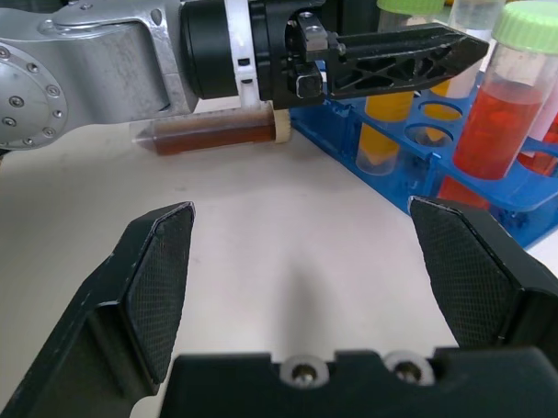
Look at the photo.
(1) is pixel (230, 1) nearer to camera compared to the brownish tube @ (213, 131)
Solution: Yes
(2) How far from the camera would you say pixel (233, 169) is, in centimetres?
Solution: 26.0cm
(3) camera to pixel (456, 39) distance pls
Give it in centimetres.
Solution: 16.2cm
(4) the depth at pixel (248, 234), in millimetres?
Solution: 211mm
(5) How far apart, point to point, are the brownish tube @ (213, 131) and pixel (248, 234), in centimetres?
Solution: 9.4cm
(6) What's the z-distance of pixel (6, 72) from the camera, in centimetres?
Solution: 14.7cm
